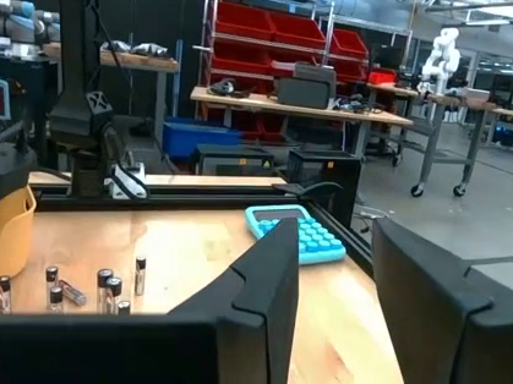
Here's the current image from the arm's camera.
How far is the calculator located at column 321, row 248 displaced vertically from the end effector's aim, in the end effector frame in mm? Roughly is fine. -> down by 243
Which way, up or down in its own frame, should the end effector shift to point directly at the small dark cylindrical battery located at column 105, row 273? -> down
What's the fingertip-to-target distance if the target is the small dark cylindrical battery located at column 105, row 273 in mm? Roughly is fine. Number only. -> 339
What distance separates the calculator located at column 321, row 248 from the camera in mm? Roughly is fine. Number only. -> 545
